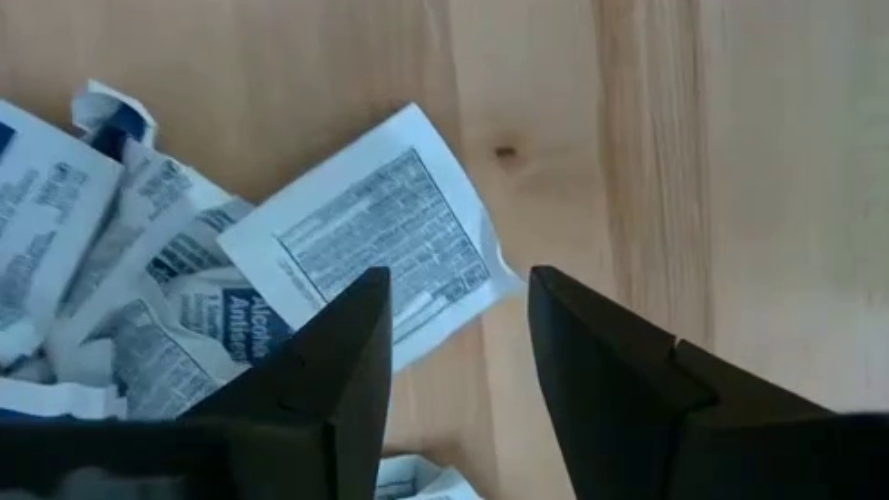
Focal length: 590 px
> How should the jaws travel relative to themselves to get to the flat printed packet in cm? Number only. Positive means right and down and forward.
(-2.0, -0.1, 2.4)
